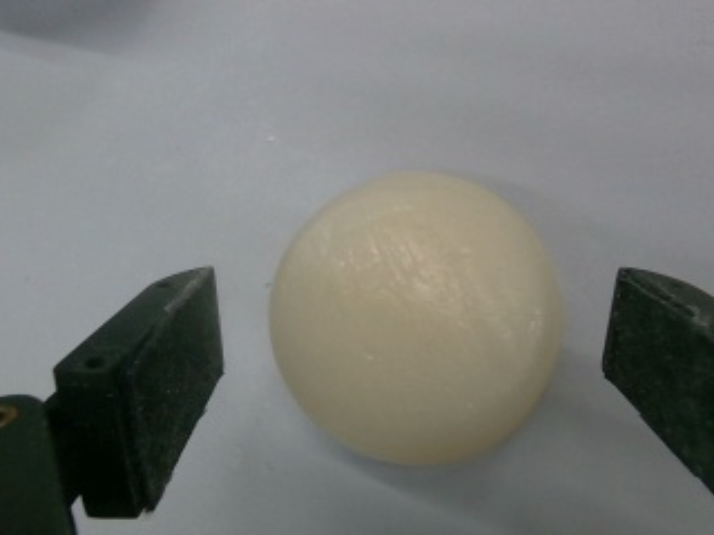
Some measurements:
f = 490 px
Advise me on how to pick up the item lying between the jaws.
Close the jaws gently and evenly on opposite sides, since its smooth, rounded surface could slip.

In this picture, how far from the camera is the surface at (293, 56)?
about 174 millimeters

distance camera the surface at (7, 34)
about 215 millimeters

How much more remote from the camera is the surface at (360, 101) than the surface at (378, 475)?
about 36 millimeters

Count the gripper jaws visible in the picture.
There are two gripper jaws visible.

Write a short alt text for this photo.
Round cream-coloured object between dark gripper jaws

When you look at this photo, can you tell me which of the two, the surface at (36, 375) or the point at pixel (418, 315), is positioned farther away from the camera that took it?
the surface at (36, 375)

